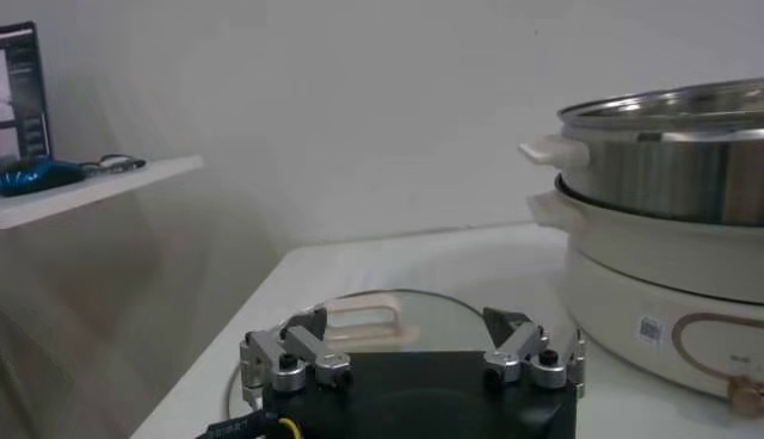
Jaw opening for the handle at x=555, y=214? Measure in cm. 3 cm
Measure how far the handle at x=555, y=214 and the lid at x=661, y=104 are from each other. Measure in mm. 229 mm
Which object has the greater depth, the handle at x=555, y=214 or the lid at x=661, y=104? the lid
